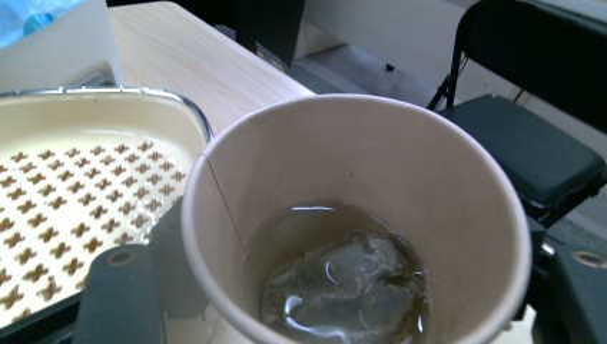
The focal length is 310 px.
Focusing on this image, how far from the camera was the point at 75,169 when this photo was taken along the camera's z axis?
16.9cm

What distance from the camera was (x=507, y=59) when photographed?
699 millimetres

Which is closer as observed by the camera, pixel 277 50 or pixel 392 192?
pixel 392 192

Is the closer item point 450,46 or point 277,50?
point 450,46

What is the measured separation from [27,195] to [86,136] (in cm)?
4.5

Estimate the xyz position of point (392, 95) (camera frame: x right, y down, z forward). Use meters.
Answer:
(0.514, -0.435, 1.777)

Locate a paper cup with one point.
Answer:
(358,215)

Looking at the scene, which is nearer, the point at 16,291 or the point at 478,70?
the point at 16,291

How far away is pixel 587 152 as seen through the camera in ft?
2.838

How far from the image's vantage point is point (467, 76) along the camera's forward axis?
1281 mm

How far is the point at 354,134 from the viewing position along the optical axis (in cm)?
11.2

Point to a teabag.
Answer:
(351, 280)

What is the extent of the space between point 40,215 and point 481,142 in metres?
0.921

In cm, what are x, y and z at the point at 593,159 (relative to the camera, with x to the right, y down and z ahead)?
(79.2, -3.2, 84.3)

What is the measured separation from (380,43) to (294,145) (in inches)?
62.91

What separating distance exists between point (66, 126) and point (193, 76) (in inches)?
11.25

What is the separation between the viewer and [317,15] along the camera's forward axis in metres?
1.717

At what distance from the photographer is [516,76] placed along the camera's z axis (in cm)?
70.7

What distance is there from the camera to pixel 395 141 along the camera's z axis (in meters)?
0.106
